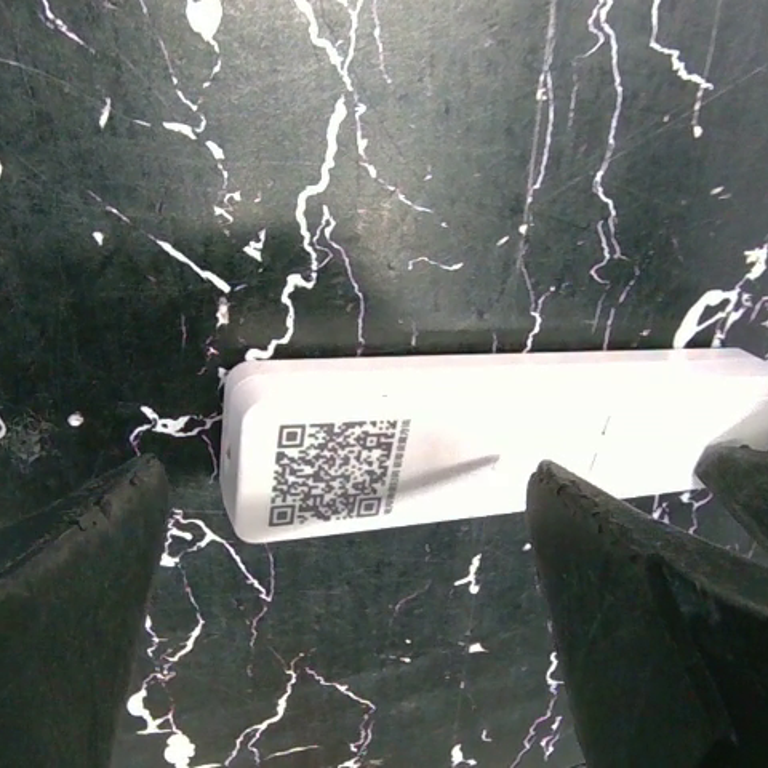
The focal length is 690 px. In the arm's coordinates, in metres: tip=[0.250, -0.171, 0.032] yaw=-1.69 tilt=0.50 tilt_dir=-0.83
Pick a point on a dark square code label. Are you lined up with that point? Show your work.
Dark square code label: pixel (336, 469)
Where the gripper would land: (344, 472)
Offset right in the picture ≈ -0.002 m
Offset up in the picture ≈ 0.004 m
Picture right, in the arm's axes = (cos(yaw), sin(yaw)) = (cos(-1.69), sin(-1.69)) = (-0.119, -0.993)
Picture up, in the arm's axes = (-sin(yaw), cos(yaw)) = (0.993, -0.119)
Move = offset right · picture right + offset up · picture up = -0.002 · (-0.119, -0.993) + 0.004 · (0.993, -0.119) = (0.004, 0.002) m
New position = tip + move = (0.250, -0.171) + (0.004, 0.002) = (0.254, -0.169) m
Distance to move = √(0.004² + 0.002²) = 0.004 m
Lined up (within 0.02 m)? 0.004 < 0.02, so yes
